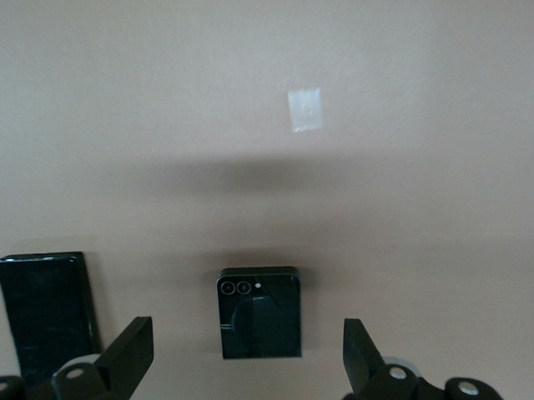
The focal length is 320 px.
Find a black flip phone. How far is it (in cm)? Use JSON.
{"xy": [259, 312], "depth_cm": 27.3}
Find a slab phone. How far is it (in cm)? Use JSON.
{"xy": [46, 312], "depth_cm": 28.3}
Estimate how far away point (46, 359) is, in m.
0.296
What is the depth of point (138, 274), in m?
0.286
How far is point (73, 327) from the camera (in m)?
0.287
